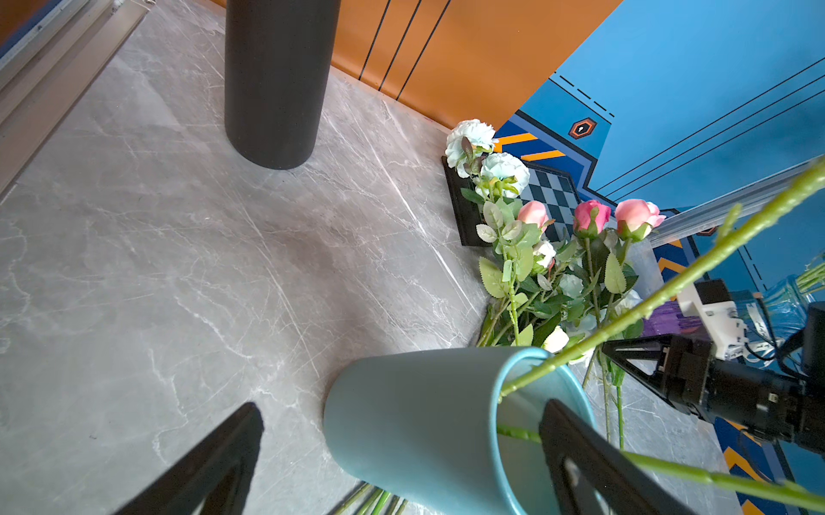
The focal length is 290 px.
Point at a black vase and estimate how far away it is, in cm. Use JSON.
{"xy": [279, 33], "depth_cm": 22.3}
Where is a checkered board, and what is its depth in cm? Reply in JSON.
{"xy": [551, 188], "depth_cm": 56.2}
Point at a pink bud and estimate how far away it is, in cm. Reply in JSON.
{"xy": [582, 228], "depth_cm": 45.1}
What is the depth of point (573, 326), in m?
0.432
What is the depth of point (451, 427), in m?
0.134
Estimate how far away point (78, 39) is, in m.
0.312
